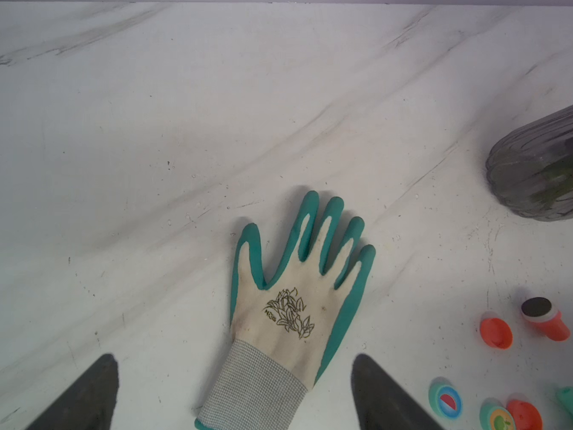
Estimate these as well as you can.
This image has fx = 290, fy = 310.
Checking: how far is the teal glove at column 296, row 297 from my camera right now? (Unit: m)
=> 0.27 m.
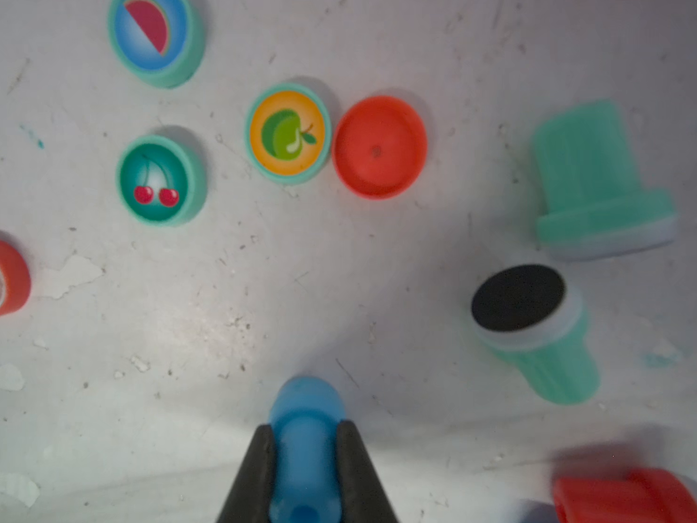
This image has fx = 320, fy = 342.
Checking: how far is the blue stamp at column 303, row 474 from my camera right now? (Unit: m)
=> 0.07 m.
